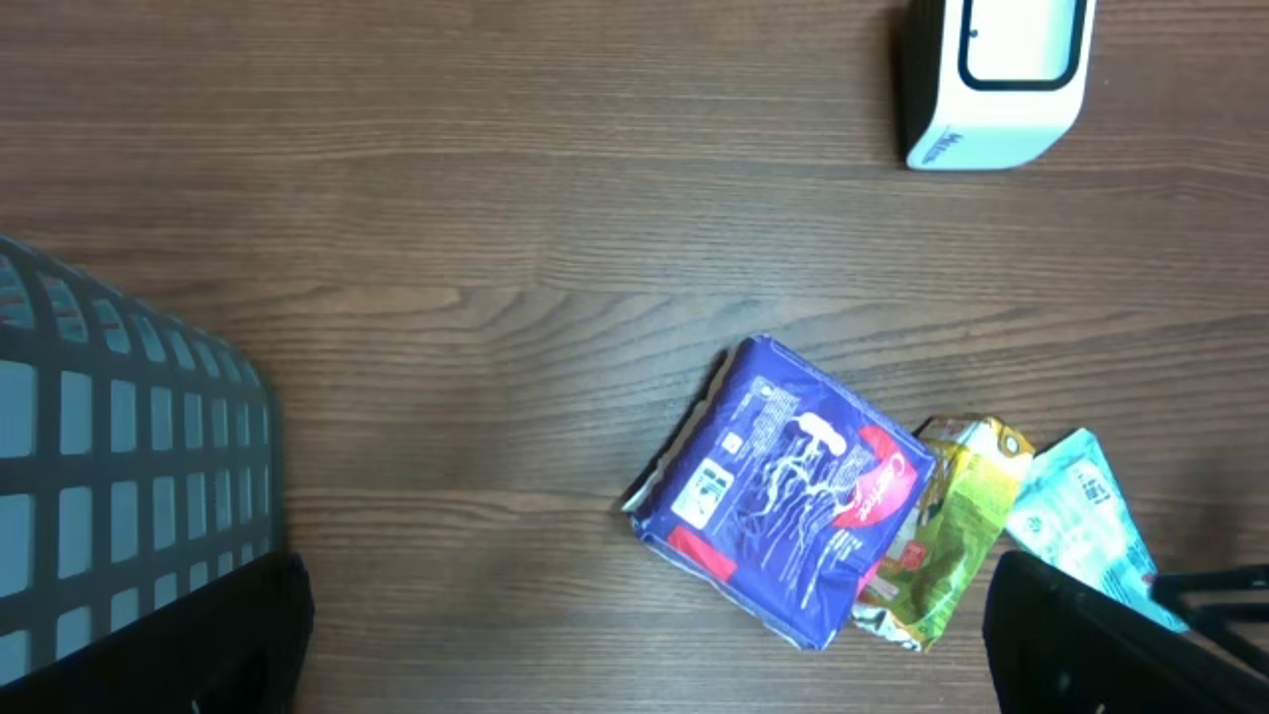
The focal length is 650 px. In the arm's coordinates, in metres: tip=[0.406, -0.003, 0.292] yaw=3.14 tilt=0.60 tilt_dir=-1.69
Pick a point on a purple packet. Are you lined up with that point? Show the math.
Purple packet: pixel (768, 506)
Where the gripper would land if lowered vertically: (596, 481)
Offset right in the image ≈ 0.089 m
Offset up in the image ≈ -0.009 m
Image right, in the arm's axes = (cos(yaw), sin(yaw)) = (cos(3.14), sin(3.14)) = (-1.000, 0.002)
Image up, in the arm's axes = (-sin(yaw), cos(yaw)) = (-0.002, -1.000)
Move = offset right · image right + offset up · image up = 0.089 · (-1.000, 0.002) + (-0.009) · (-0.002, -1.000) = (-0.089, 0.009) m
Goal = tip + move = (0.406, -0.003) + (-0.089, 0.009) = (0.317, 0.006) m
Distance to move = √((-0.089)² + 0.009²) = 0.089 m
Lined up (within 0.02 m)? 0.089 ≥ 0.02, so no
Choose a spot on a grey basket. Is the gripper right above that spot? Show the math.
Grey basket: pixel (139, 409)
Where the gripper would land if lowered vertically: (596, 481)
Offset right in the image ≈ -0.168 m
Offset up in the image ≈ 0.033 m
Image right, in the arm's axes = (cos(yaw), sin(yaw)) = (cos(3.14), sin(3.14)) = (-1.000, 0.002)
Image up, in the arm's axes = (-sin(yaw), cos(yaw)) = (-0.002, -1.000)
Move = offset right · image right + offset up · image up = -0.168 · (-1.000, 0.002) + 0.033 · (-0.002, -1.000) = (0.168, -0.033) m
Goal = tip + move = (0.406, -0.003) + (0.168, -0.033) = (0.574, -0.036) m
Distance to move = √(0.168² + (-0.033)²) = 0.171 m
Lined up (within 0.02 m)? 0.171 ≥ 0.02, so no
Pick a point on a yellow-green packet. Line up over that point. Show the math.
Yellow-green packet: pixel (954, 524)
Where the gripper would land if lowered vertically: (596, 481)
Offset right in the image ≈ 0.195 m
Offset up in the image ≈ -0.020 m
Image right, in the arm's axes = (cos(yaw), sin(yaw)) = (cos(3.14), sin(3.14)) = (-1.000, 0.002)
Image up, in the arm's axes = (-sin(yaw), cos(yaw)) = (-0.002, -1.000)
Move = offset right · image right + offset up · image up = 0.195 · (-1.000, 0.002) + (-0.020) · (-0.002, -1.000) = (-0.195, 0.020) m
Goal = tip + move = (0.406, -0.003) + (-0.195, 0.020) = (0.211, 0.017) m
Distance to move = √((-0.195)² + 0.020²) = 0.196 m
Lined up already (within 0.02 m)? 0.196 ≥ 0.02, so no
